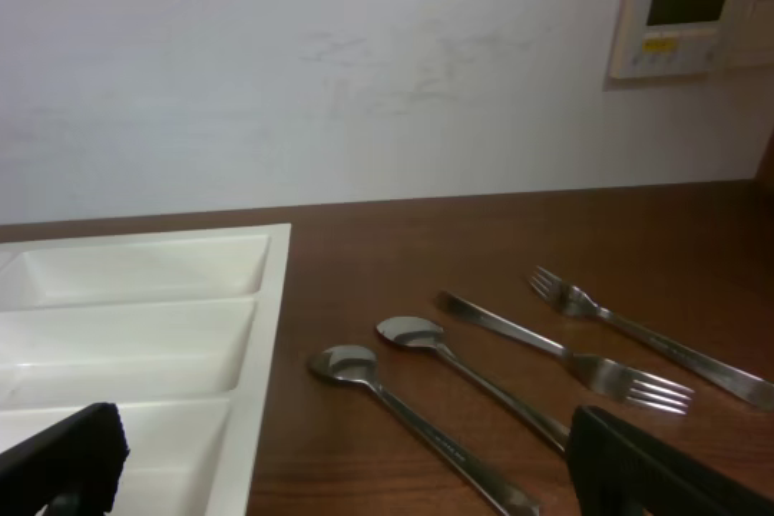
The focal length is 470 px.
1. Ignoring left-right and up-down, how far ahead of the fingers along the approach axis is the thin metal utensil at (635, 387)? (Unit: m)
0.178 m along the approach axis.
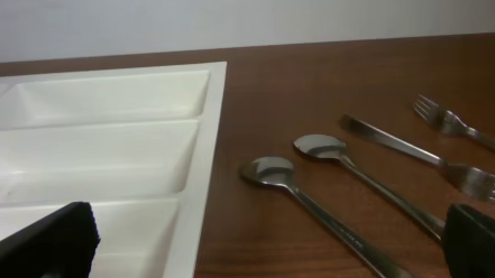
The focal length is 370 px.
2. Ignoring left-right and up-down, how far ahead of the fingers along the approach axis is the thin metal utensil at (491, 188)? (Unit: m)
0.180 m along the approach axis.
